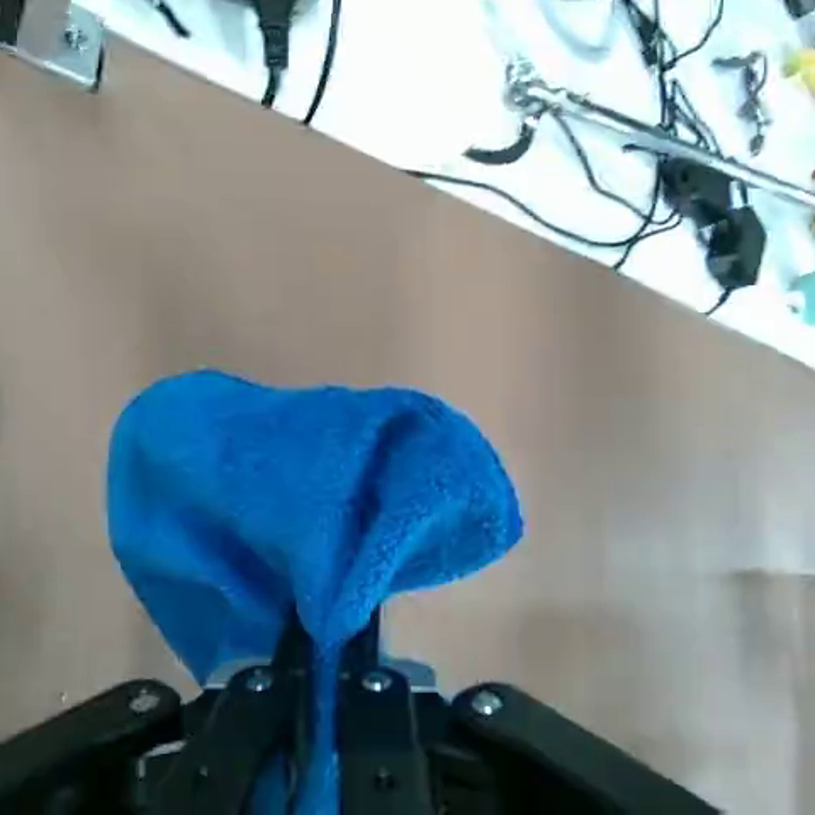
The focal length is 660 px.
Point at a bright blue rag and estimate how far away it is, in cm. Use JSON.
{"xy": [330, 500], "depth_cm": 15.1}
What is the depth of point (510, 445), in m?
0.492
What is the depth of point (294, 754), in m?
0.114
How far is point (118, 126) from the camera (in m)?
0.346
